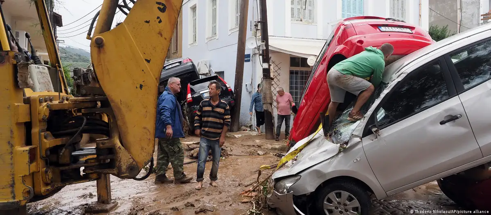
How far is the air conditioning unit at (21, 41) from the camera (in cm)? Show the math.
Endpoints: (22, 30), (25, 49)
Physical size ≈ 34.5 cm
Size in the image = √((25 − 22)² + (49 − 30)²) = 19 px
Focal length ≈ 330 px
Distance from the camera = focal length × physical size / size in the image = 330 × 34.5 / 19 = 599.2 cm
